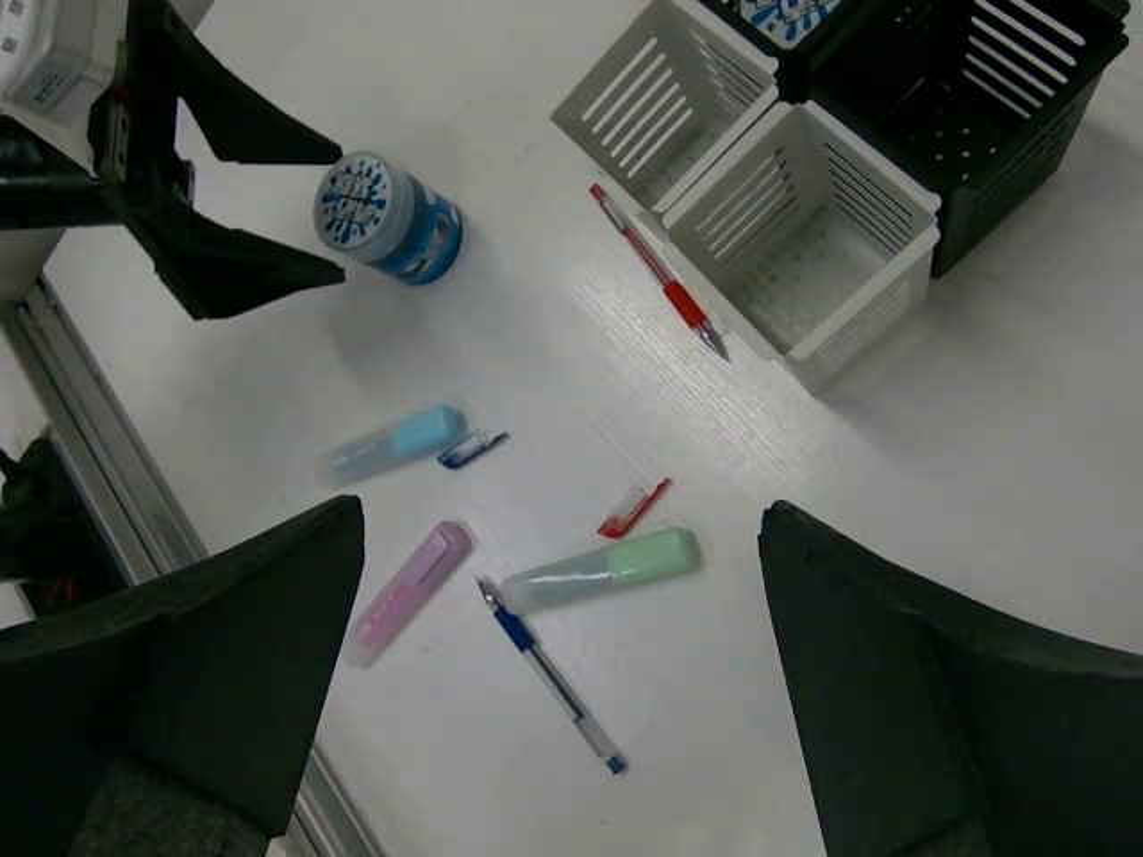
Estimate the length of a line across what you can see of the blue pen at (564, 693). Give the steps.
True size ≈ 13.5 cm
Edge pixels: (478, 579), (621, 769)
Size in the image = √((621 − 478)² + (769 − 579)²) = 238 px
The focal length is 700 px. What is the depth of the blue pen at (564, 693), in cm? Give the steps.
Distance = focal length × true size / size in the image = 700 × 13.5 / 238 = 39.7 cm
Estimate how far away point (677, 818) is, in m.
0.369
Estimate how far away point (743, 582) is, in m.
0.370
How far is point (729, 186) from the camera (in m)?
0.299
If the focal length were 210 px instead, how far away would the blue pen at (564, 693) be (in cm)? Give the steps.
Distance = focal length × true size / size in the image = 210 × 13.5 / 238 = 11.9 cm
